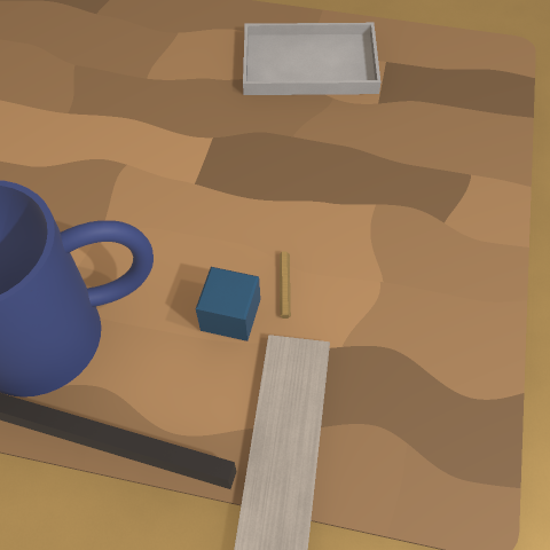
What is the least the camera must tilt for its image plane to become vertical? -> Around 58 degrees.
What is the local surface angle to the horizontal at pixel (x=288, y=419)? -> Around 0 degrees.
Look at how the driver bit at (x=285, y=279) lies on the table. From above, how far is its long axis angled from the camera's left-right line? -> Around 90 degrees.
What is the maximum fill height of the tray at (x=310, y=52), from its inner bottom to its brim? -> Around 0.8cm.
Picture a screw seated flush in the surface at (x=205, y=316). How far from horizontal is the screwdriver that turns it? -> Around 1 degree.
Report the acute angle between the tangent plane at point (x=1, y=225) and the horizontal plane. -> Around 90 degrees.
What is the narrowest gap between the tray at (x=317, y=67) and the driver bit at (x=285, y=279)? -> Around 12.8cm.
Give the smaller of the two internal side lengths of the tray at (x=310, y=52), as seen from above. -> Around 5.5cm.
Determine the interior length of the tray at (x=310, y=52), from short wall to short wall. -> Around 8.5cm.
